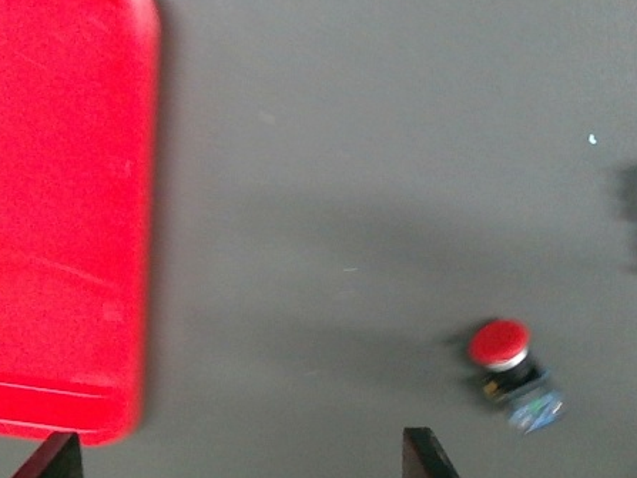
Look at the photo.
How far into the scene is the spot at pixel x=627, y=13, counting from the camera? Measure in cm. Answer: 34.5 cm.
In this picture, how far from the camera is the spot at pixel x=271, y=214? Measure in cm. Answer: 37.5 cm.
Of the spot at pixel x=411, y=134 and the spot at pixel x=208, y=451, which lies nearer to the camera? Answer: The spot at pixel x=411, y=134.
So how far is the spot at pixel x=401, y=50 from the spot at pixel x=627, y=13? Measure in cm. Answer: 13.5 cm.
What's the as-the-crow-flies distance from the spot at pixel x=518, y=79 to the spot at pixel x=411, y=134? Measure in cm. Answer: 7.2 cm.
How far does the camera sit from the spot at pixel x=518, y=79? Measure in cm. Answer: 35.4 cm.
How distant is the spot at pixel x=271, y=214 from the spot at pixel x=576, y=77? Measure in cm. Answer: 21.0 cm.
